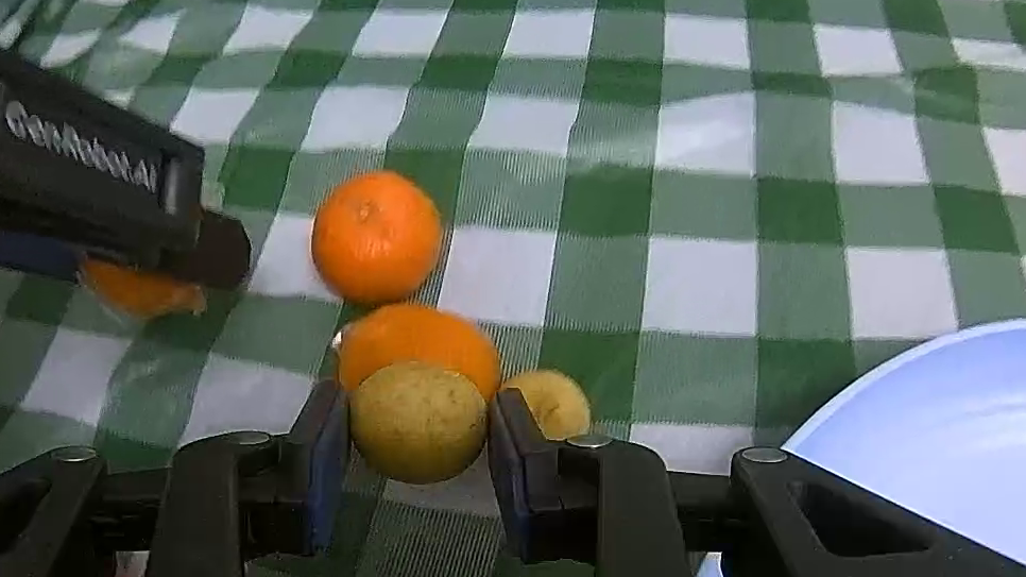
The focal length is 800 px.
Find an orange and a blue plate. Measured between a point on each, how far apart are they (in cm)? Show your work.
Orange: at (376, 237), depth ≈ 22.7 cm
Blue plate: at (985, 409), depth ≈ 16.1 cm
Offset in the image plane ≈ 16.3 cm
Depth offset = 22.7 - 16.1 = 6.6 cm
Straight-line distance = √(offset in the image plane² + depth offset²) = √(16.3² + 6.6²) = 17.6 cm
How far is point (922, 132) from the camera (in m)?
0.237
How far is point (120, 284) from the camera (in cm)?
20.1
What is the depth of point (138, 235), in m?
0.130
